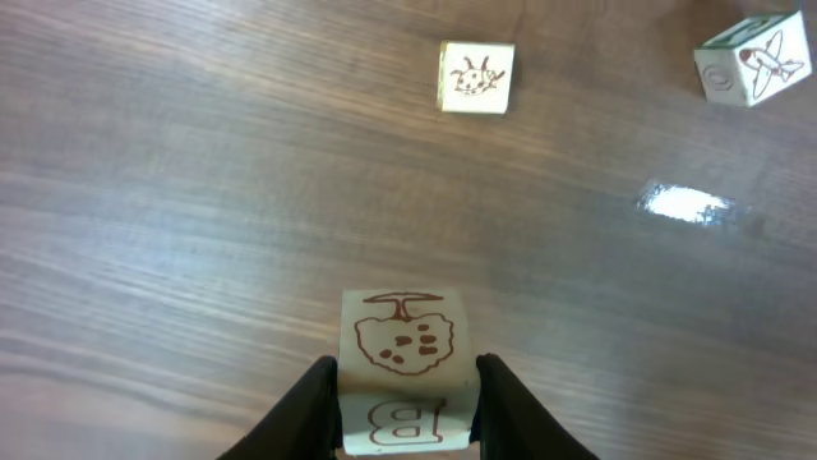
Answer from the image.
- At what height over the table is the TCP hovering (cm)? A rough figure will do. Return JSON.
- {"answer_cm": 16}
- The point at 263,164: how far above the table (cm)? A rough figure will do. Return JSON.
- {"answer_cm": 0}
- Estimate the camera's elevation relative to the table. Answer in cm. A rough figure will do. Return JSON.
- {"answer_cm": 23}
